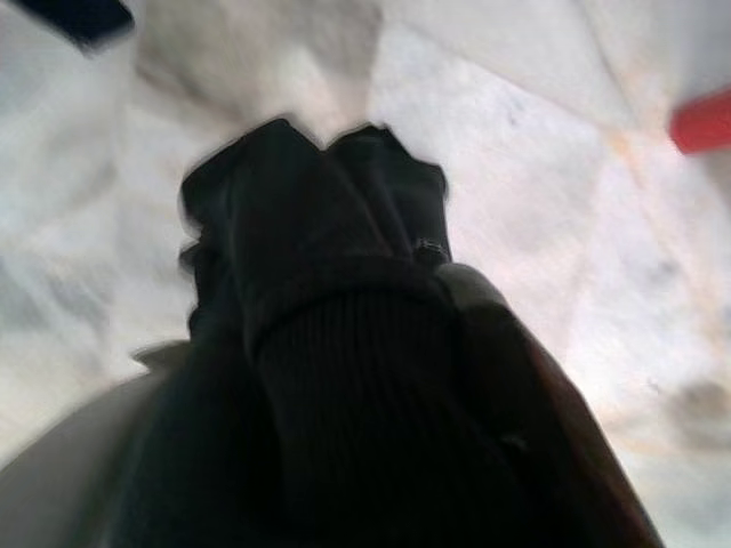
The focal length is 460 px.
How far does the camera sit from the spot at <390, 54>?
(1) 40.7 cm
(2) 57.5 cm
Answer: (2) 57.5 cm
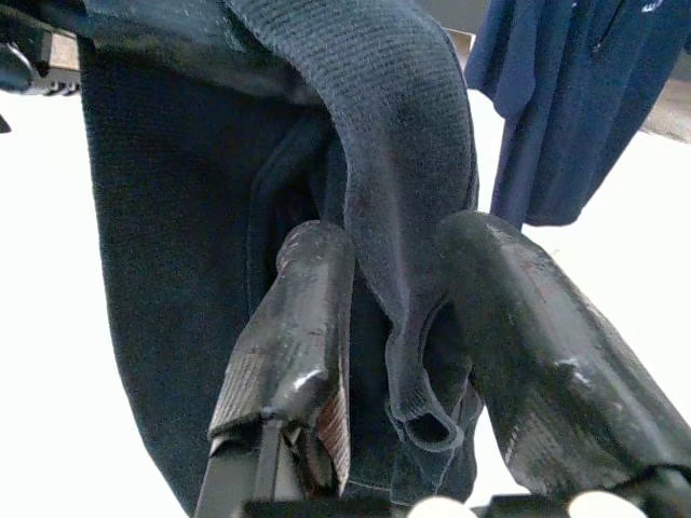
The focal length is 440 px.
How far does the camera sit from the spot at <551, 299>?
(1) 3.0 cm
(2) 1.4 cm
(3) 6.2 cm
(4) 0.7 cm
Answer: (3) 6.2 cm
